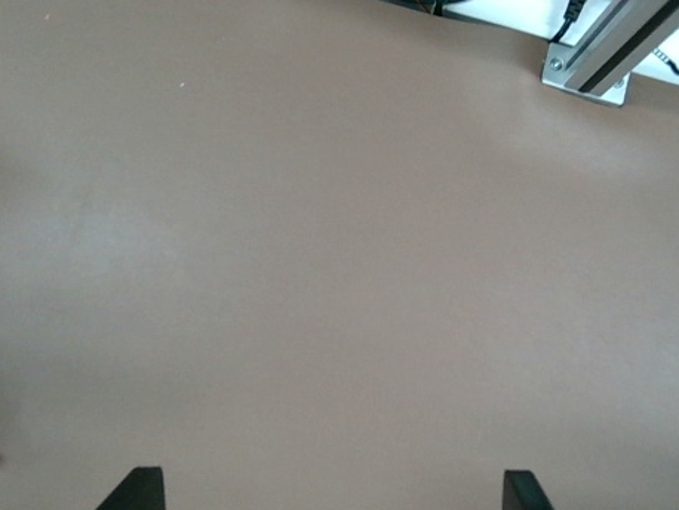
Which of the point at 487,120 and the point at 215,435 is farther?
the point at 487,120

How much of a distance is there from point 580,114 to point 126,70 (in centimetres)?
42.3

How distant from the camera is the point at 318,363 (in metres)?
0.51

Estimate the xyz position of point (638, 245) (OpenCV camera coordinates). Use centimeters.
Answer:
(28.1, -0.9, 52.6)

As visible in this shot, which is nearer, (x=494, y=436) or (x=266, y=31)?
(x=494, y=436)

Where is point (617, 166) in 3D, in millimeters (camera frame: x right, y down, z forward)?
(264, -84, 535)

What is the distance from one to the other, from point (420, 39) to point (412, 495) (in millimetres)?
420

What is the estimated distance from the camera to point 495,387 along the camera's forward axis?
50.9 centimetres

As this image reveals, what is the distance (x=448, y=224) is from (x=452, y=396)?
6.16 inches

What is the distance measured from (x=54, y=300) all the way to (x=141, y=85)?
208 millimetres

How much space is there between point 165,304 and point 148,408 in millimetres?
92

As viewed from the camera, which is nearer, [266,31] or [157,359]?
[157,359]

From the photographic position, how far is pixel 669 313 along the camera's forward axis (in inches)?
20.45

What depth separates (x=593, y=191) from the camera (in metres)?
0.53

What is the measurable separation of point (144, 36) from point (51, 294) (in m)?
0.25

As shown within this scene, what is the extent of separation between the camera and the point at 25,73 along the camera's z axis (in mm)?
538

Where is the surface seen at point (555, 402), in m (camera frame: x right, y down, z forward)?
(0.197, 0.135, 0.508)

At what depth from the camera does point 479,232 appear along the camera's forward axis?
1.725 feet

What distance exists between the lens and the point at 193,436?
19.71 inches

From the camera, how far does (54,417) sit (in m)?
0.50

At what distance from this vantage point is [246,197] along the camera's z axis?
0.53m
